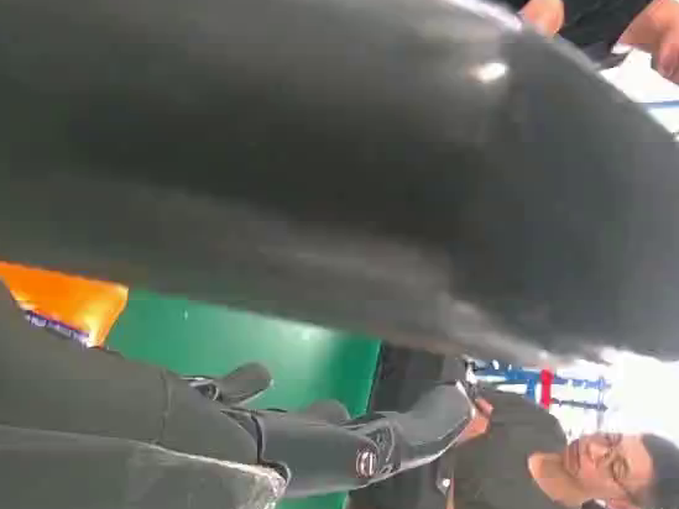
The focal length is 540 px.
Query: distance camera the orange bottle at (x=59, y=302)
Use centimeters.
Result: approximately 25.9 cm
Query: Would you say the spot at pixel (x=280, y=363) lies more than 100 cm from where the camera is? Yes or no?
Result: no
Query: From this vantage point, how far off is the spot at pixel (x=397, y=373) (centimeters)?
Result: approximately 80.6 cm
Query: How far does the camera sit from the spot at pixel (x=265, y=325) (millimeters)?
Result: approximately 536 mm
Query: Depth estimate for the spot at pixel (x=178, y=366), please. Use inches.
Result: approximately 16.5 in
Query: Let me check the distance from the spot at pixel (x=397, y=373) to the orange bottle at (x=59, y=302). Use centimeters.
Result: approximately 61.2 cm
